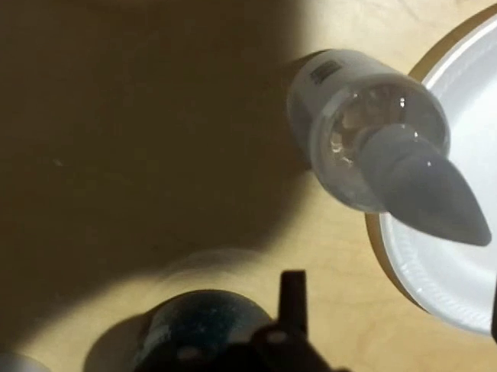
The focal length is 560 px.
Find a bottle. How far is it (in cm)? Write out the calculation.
Pixel: (369, 126)
Endpoints: (365, 210), (427, 90)
Span in the image = sqrt((427 - 365)^2 + (210 - 90)^2) = 135 px
Actual span ≈ 5.4 cm
Depth = focal length * actual span / span in the image = 560 * 5.4 / 135 = 22.4 cm
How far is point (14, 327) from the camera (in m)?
0.343
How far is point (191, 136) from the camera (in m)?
0.308
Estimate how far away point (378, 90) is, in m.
0.216
